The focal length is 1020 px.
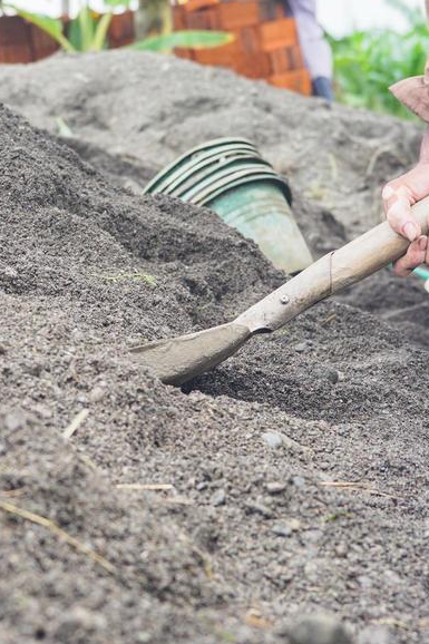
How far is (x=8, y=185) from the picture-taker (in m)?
2.83

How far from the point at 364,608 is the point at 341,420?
0.82m

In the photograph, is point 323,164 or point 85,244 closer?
point 85,244

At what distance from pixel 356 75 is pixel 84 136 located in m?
7.85

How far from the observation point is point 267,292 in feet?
10.1

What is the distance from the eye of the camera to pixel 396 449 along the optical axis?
227 centimetres

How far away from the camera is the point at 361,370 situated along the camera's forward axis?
2767 millimetres

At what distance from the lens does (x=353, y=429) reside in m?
2.36

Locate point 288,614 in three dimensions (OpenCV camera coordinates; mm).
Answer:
(115, 458, 1594)

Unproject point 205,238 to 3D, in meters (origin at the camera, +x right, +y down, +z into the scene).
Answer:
(-0.03, -0.26, 3.21)

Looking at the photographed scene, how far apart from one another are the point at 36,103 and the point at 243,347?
12.4 ft

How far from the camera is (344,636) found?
1.47 metres

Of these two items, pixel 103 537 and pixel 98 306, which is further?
pixel 98 306

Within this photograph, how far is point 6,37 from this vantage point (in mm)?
8648

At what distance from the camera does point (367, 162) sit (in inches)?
240

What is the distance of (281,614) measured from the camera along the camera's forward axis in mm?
1589

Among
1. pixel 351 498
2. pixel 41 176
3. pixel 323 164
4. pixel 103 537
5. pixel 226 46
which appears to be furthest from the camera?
pixel 226 46

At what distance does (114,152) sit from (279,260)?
5.95 feet

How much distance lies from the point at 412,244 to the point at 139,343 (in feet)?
2.16

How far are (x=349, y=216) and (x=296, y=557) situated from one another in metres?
3.81

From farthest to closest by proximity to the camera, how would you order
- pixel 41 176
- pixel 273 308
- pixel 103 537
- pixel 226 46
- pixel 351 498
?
1. pixel 226 46
2. pixel 41 176
3. pixel 273 308
4. pixel 351 498
5. pixel 103 537

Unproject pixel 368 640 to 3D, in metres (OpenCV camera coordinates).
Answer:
(0.23, 0.48, 1.55)
